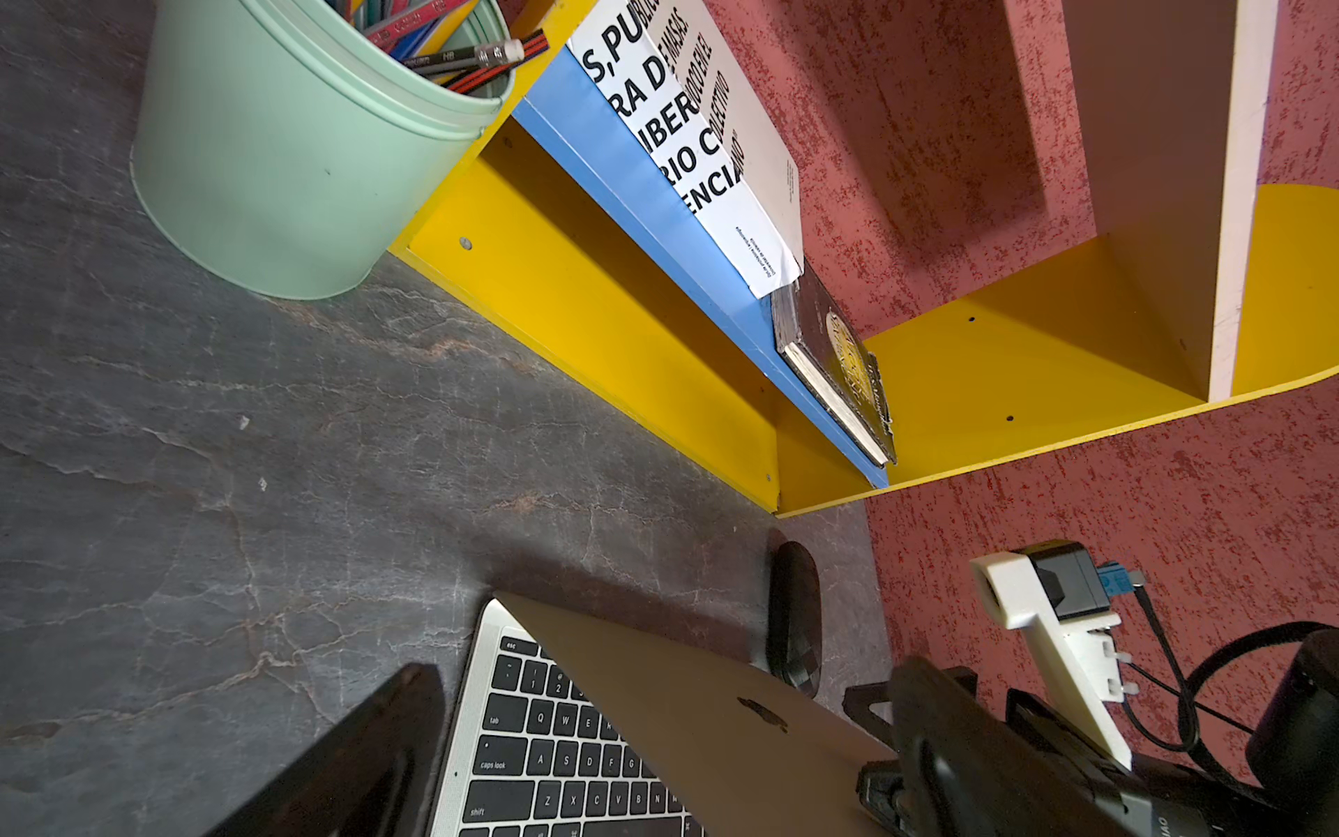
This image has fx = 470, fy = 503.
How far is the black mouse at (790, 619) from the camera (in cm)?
55.0
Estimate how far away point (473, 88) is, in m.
0.21
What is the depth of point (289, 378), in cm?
24.4
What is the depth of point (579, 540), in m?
0.36
